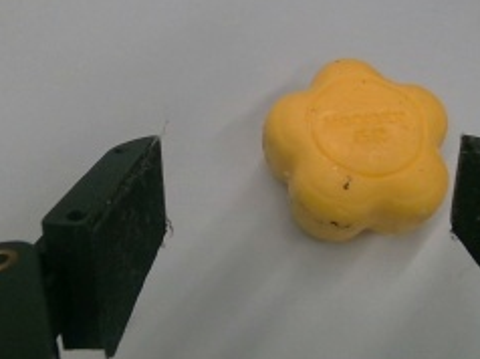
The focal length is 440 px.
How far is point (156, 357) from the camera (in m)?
0.137
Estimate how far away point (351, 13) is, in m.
0.219
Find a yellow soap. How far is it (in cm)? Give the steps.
Pixel: (355, 130)
Opposite edges: (267, 160), (443, 135)
Size in the image = sqrt((443 - 267)^2 + (160 - 135)^2) = 178 px
True size: about 6.1 cm
Depth = focal length * true size / size in the image = 440 * 6.1 / 178 = 15.1 cm
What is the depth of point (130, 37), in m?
0.205
